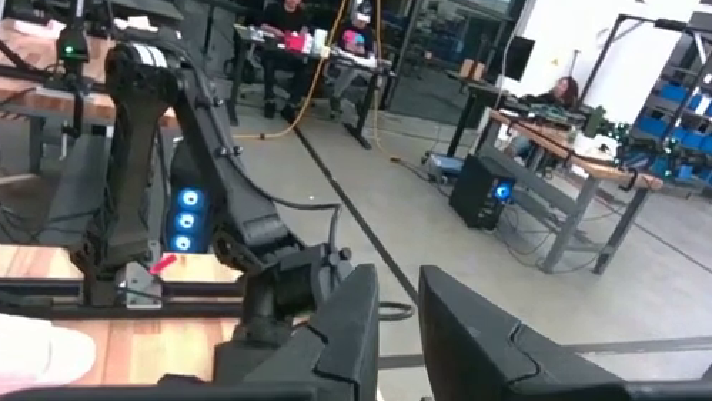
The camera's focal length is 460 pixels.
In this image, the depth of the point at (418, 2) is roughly 496.3 cm.
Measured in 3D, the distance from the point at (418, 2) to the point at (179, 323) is 490.1 cm.
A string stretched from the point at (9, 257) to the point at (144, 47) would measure 47.7 cm.
